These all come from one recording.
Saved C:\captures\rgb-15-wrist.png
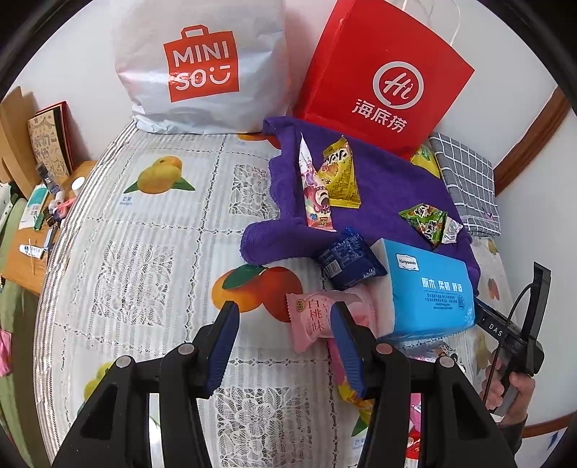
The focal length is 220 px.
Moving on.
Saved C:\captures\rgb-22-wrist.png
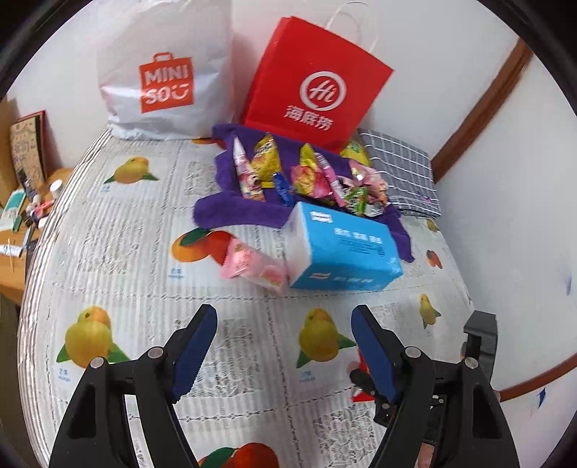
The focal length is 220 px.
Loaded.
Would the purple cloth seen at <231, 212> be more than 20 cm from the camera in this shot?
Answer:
Yes.
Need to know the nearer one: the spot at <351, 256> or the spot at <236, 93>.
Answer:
The spot at <351, 256>.
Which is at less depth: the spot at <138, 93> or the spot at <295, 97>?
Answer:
The spot at <138, 93>.
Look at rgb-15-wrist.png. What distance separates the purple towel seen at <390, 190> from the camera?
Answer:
32.3 cm.
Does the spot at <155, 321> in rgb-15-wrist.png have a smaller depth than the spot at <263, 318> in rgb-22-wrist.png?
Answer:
Yes.
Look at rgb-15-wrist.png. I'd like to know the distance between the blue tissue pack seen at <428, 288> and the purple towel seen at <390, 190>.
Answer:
20.4 cm.
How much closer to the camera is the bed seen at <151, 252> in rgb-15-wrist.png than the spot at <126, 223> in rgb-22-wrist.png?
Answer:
3.4 cm.
